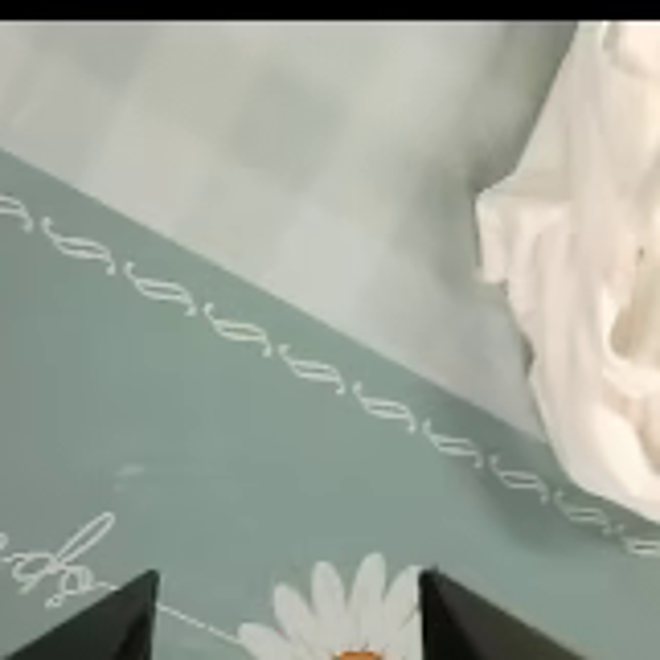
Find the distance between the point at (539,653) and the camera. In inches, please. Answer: 5.9 inches
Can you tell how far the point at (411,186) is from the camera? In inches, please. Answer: 15.7 inches
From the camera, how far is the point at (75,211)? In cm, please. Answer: 37.1 centimetres
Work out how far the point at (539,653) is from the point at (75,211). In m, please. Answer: 0.277 metres
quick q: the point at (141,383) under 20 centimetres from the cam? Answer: no
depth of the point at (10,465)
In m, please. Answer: 0.374 metres
